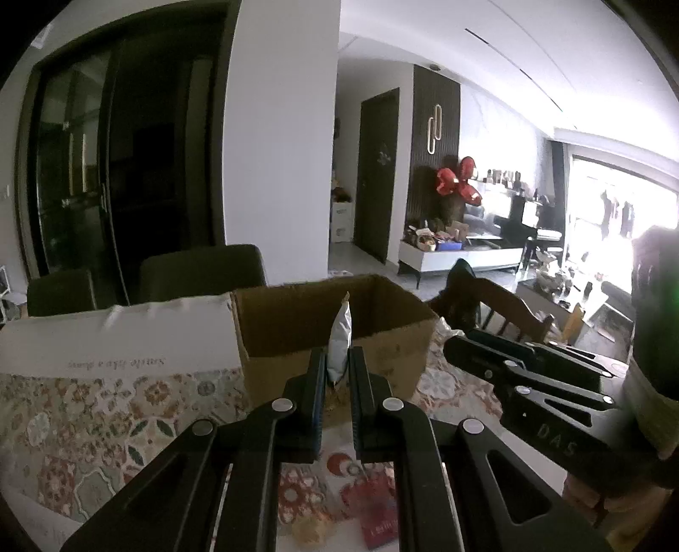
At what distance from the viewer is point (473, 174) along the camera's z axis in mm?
2483

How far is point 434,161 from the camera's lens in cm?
234.2

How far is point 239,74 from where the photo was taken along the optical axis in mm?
919

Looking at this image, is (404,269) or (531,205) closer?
(404,269)

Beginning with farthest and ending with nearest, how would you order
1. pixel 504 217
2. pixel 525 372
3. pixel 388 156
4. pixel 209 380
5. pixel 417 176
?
pixel 504 217 > pixel 388 156 > pixel 417 176 > pixel 209 380 > pixel 525 372

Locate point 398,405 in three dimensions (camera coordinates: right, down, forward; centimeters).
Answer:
(1.9, 3.7, 7.4)

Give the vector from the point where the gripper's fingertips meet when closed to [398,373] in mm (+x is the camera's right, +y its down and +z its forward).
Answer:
(78, 71, 178)

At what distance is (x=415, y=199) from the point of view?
8.124ft

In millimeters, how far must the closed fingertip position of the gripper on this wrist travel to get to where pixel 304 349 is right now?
290

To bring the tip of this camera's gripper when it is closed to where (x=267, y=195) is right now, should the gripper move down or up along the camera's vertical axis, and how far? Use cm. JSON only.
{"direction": "up", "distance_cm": 52.2}

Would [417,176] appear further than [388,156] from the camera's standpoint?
No

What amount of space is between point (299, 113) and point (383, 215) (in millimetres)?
1942

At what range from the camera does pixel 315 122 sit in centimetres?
119.1

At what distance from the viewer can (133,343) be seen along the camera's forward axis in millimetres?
419

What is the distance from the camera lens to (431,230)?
8.300ft

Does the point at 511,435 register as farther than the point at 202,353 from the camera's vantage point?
No

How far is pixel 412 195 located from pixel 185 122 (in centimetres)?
213.8

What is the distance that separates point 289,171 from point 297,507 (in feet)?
4.509

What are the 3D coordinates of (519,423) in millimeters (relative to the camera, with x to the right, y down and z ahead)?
(72, 54, 74)

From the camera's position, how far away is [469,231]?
277.5 cm

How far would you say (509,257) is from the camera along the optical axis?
2.894 m

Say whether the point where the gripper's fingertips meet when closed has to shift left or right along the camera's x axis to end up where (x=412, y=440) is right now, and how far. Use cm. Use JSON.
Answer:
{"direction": "right", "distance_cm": 2.0}

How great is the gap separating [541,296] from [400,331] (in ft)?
6.240

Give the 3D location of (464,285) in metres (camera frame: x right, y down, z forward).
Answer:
(0.374, -0.008, 0.697)

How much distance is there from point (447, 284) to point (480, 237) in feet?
8.590

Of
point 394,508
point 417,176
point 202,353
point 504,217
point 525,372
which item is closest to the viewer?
point 525,372

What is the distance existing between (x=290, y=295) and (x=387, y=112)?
3.006 metres
